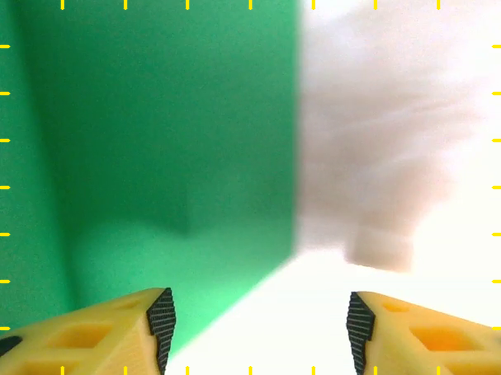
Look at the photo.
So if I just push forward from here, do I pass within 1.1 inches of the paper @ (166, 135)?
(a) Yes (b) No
b
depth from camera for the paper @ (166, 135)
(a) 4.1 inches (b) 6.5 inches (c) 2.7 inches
a
